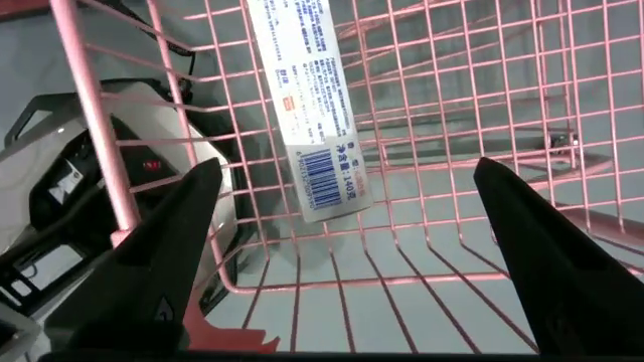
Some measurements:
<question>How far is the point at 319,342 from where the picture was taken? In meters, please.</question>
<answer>0.941 m</answer>
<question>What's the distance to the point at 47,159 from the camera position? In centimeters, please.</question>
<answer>73.7 cm</answer>
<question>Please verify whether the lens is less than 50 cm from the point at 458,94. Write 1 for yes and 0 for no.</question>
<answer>0</answer>
